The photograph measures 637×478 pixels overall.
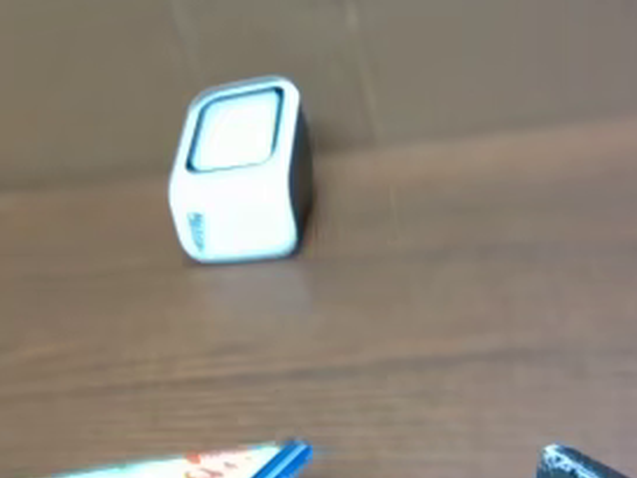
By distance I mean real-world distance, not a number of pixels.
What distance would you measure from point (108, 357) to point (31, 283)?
0.515 ft

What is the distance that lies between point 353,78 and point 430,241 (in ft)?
0.61

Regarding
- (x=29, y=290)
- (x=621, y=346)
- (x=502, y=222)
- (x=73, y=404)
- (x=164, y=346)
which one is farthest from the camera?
(x=29, y=290)

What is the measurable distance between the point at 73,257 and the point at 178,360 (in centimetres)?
20.0

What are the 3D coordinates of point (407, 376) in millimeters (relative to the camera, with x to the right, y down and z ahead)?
(44, 72, 419)

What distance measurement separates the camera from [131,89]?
2.284 feet

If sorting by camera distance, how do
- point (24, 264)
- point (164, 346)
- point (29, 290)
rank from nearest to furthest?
1. point (164, 346)
2. point (29, 290)
3. point (24, 264)

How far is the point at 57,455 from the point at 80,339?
11.2 cm

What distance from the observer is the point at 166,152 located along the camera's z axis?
28.56 inches

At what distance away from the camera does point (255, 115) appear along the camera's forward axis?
56.8cm

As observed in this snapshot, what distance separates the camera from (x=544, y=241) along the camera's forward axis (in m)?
0.50

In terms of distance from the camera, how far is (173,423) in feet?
1.38

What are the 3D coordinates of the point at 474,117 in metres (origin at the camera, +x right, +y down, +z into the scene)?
(0.121, -0.098, 0.644)

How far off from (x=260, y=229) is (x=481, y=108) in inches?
8.64

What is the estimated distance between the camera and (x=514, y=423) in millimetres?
380

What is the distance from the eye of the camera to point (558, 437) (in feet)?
1.21

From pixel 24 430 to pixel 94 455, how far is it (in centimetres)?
6.3

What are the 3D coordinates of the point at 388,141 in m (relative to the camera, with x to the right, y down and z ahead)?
(0.056, -0.084, 0.670)

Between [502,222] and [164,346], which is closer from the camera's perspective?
[164,346]

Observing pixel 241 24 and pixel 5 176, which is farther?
pixel 5 176

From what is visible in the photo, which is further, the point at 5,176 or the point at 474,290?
the point at 5,176

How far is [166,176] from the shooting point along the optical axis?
0.73 metres

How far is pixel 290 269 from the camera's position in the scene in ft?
1.75
